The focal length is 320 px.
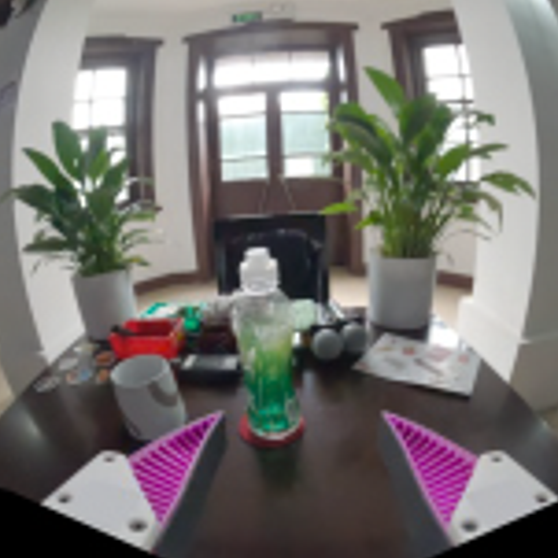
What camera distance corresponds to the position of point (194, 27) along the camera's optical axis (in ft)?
8.697

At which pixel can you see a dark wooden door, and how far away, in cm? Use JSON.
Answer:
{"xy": [271, 123], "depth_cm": 326.4}

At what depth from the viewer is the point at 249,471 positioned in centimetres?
31.5

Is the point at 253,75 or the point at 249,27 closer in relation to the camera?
the point at 249,27

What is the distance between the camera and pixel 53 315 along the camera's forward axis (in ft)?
4.024

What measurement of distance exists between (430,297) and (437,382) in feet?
0.778

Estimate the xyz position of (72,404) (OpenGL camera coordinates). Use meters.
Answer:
(-0.350, -0.204, -0.425)

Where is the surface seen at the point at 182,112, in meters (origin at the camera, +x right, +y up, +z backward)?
(-1.039, 1.767, -2.998)

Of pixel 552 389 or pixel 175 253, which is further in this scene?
pixel 175 253

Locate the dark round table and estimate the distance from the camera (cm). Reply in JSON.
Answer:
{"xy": [290, 500], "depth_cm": 27.0}

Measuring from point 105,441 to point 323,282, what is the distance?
102.4cm

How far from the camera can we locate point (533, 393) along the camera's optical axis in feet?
3.245

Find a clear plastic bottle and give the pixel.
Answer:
[267,360]

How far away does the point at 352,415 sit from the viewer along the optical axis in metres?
0.397

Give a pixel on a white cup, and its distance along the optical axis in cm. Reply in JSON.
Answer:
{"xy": [149, 393], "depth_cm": 35.6}

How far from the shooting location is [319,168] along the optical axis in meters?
3.423

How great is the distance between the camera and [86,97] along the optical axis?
2489 mm

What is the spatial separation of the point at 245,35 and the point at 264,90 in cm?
71.6

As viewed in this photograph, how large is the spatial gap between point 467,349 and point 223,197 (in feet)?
10.977

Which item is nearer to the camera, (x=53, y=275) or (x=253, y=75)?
(x=53, y=275)

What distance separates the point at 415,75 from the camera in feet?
8.953
